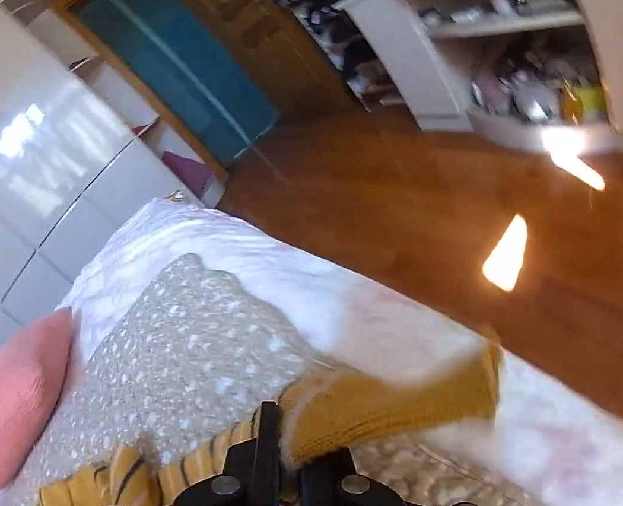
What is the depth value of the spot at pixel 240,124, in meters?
3.134
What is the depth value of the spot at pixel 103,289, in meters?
0.827
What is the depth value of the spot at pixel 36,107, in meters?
1.525
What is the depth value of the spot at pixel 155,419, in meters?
0.330
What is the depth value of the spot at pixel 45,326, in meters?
0.660
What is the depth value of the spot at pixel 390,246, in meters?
1.259
